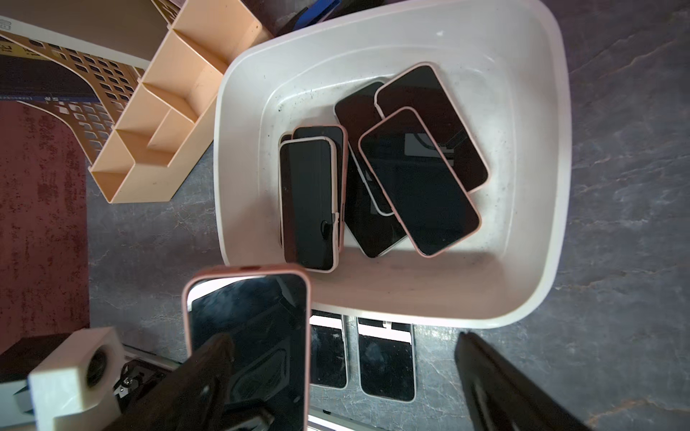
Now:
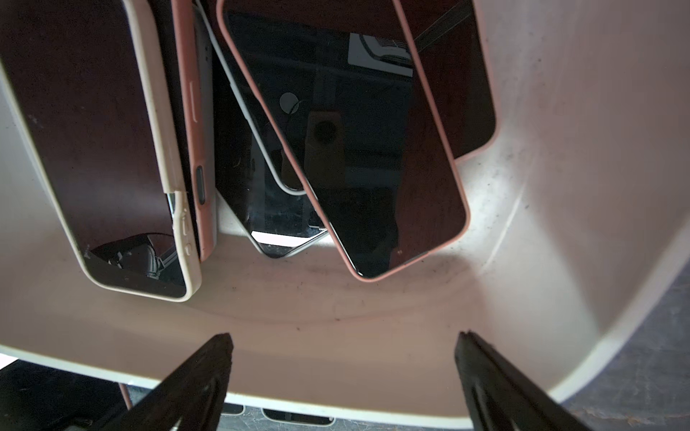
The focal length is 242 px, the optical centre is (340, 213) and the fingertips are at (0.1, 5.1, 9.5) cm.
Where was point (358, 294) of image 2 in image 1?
[423, 278]
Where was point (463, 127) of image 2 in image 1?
[470, 177]
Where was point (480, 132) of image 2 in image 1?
[480, 177]
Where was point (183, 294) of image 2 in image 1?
[331, 267]
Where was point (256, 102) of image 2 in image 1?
[369, 174]
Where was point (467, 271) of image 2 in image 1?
[493, 260]
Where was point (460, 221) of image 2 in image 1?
[476, 222]
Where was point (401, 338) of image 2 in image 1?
[452, 294]
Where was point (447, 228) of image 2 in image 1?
[470, 226]
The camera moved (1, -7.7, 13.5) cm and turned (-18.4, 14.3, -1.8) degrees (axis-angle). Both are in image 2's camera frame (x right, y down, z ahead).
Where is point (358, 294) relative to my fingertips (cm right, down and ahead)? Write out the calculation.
Match in image 1: (423, 278)
Lens distortion: small
Corrected for the turn = (423, 278) rotated by (18.4, -14.3, 1.8) degrees = (357, 199)
Shift in y = 199 − 294 = -95 px
Pixels from centre = 199 − 213 = -14 px
Depth = (focal length × move down − pixels from centre × move ahead) / shift = (242 × (-7.7) − (-14) × 13.5) / (-95) = (-1863.4 − (-189)) / (-95) = -1674.4 / (-95) = 17.6 cm
Right of the camera ≈ 1.3 cm
Down from the camera ≈ 5.5 cm
From the fingertips = (right, down, depth) − fingertips = (1.3, 5.5, 17.6) − (0.1, 5.1, 9.5) = (1.2, 0.4, 8.1) cm
Between the fingers? no
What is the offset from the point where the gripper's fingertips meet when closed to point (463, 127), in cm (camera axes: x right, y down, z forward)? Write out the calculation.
Match in image 1: (470, 177)
Lens distortion: small
Corrected for the turn = (470, 177) rotated by (18.4, -14.3, 1.8) degrees = (411, 102)
Shift in x = 411 − 463 = -52 px
Pixels from centre = 411 − 340 = 71 px
Depth = (focal length × move right − pixels from centre × move ahead) / shift = (242 × 1 − 71 × 13.5) / (-52) = (242 − 958.5) / (-52) = -716.5 / (-52) = 13.8 cm
Right of the camera ≈ 7.0 cm
Down from the camera ≈ -4.6 cm
From the fingertips = (right, down, depth) − fingertips = (7.0, -4.6, 13.8) − (0.1, 5.1, 9.5) = (6.9, -9.7, 4.3) cm
Between the fingers? no
